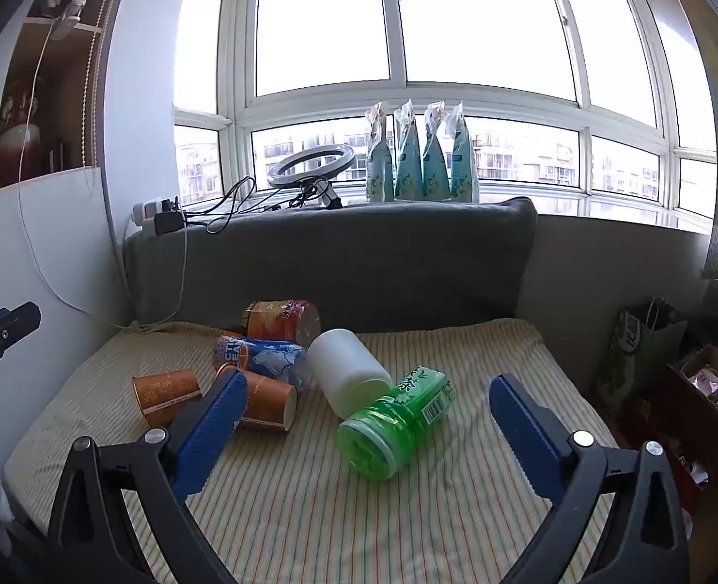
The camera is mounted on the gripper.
Taking depth into account, the white cup near (350, 371) and the green cup near (394, 420) are 7 cm apart.
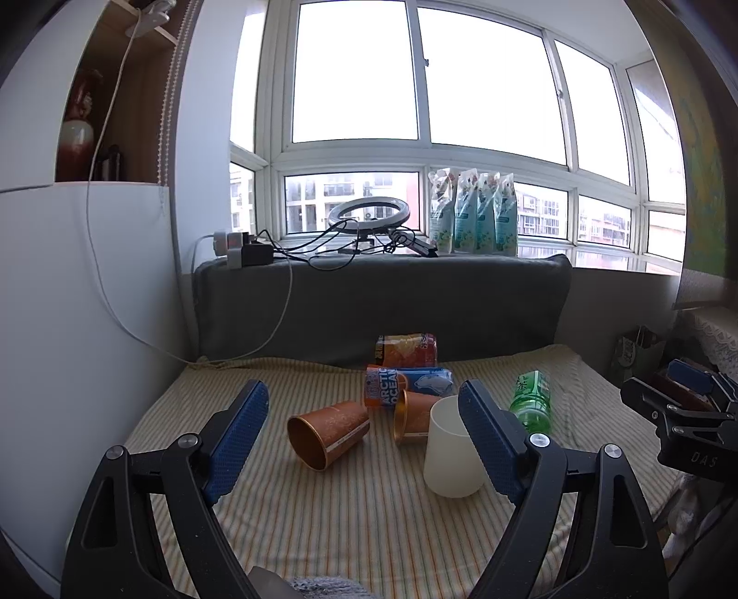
Taking depth into account, the spot at pixel (461, 307) and the white cup near (450, 449) are 35 cm apart.
